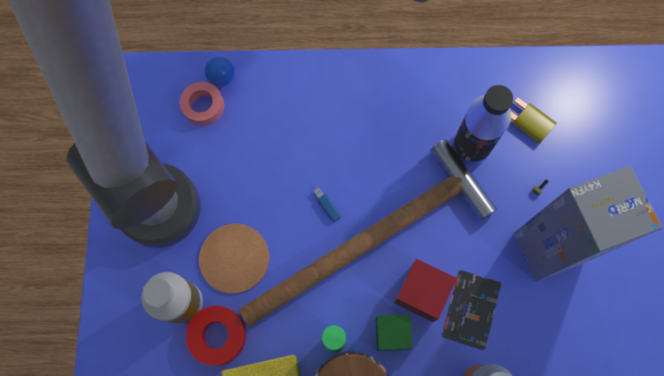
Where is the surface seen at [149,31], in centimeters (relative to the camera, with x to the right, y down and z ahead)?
(-53.7, -45.9, 189.6)

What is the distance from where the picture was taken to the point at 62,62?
445mm

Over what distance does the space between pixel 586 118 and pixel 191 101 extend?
52.6cm

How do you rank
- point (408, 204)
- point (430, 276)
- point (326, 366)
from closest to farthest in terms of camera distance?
point (326, 366) < point (430, 276) < point (408, 204)

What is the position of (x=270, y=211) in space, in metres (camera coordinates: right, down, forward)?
(-0.079, 0.030, 0.828)

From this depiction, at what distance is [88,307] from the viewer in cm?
79.8

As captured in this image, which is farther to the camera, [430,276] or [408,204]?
[408,204]

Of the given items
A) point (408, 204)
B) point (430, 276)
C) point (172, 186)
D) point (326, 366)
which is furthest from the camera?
point (408, 204)

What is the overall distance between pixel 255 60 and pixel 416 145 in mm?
250

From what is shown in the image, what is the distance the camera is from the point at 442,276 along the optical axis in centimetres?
74.9

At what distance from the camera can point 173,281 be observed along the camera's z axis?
0.72 meters

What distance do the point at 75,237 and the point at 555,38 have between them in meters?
1.46

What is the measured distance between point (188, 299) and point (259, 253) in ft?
0.39

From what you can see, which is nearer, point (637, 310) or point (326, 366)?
point (326, 366)

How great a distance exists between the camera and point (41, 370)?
1.64m

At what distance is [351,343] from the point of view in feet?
2.56

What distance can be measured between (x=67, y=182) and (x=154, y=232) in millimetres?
1113

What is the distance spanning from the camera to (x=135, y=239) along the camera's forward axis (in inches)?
31.00

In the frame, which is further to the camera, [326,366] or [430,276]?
[430,276]

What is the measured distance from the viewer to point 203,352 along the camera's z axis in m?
0.76

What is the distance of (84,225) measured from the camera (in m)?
1.74

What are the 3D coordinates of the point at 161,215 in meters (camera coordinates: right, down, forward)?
(-0.202, 0.032, 0.765)

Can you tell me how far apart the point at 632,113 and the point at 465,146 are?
0.25m
